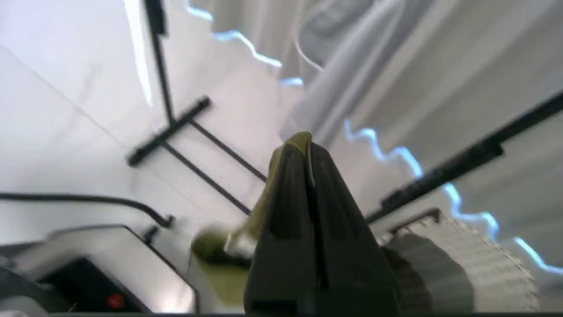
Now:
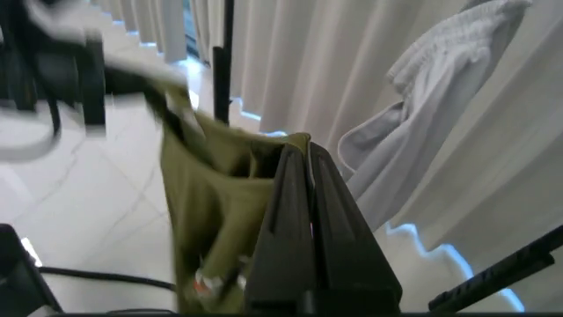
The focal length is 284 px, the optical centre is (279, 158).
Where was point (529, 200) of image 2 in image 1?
[483, 100]
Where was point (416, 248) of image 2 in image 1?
[374, 152]
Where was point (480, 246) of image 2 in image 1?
[432, 146]
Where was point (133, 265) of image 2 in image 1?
[81, 184]
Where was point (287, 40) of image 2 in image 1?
out of view
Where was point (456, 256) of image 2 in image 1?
[408, 157]
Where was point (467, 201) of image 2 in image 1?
[426, 103]
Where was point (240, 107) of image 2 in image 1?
[186, 2]
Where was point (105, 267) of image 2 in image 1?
[49, 188]
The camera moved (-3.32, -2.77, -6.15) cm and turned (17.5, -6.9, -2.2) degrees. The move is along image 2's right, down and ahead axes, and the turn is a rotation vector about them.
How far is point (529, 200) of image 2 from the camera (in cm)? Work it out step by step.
Match in image 1: (483, 100)
Lens distortion: too large to triangulate
Depth by eye ≈ 88.6 cm
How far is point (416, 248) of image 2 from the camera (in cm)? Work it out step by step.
Match in image 1: (374, 152)
Lens distortion: small
With the camera's turn undone = (374, 152) rotated by (-17.5, 6.9, 2.2) degrees = (418, 248)
Shift in x = 418 - 416 = 2 px, too small to triangulate
Depth by eye ≈ 122.9 cm
